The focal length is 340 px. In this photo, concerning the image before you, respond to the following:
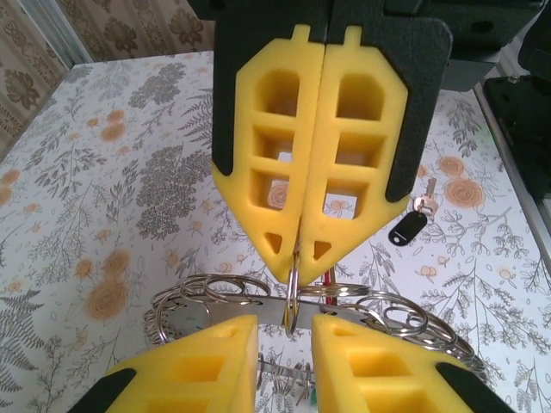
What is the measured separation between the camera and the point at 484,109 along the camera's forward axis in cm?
43.6

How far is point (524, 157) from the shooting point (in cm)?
37.6

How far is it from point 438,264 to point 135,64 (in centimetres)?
62.6

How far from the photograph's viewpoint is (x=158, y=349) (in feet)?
0.23

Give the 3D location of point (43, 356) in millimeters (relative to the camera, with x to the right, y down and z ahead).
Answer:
(-231, 147, 326)

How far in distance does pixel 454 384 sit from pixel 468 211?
342 mm

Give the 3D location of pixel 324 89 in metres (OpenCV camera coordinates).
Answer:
(0.011, -0.028, 0.079)

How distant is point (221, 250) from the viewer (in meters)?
0.37

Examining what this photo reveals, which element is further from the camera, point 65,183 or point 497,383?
point 65,183

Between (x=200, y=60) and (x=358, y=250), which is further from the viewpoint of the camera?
(x=200, y=60)

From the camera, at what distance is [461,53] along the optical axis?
105 millimetres

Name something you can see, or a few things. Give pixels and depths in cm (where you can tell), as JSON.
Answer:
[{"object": "metal band", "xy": [258, 311]}, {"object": "black tag", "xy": [407, 228], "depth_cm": 34.8}]

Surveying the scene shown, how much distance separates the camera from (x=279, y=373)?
0.28 m

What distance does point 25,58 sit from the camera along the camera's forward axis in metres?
0.61

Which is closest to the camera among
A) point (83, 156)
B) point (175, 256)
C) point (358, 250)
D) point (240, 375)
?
point (240, 375)

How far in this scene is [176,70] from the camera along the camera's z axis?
1.980 feet

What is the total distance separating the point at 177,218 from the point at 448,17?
36.0 cm

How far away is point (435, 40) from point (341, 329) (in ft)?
0.23
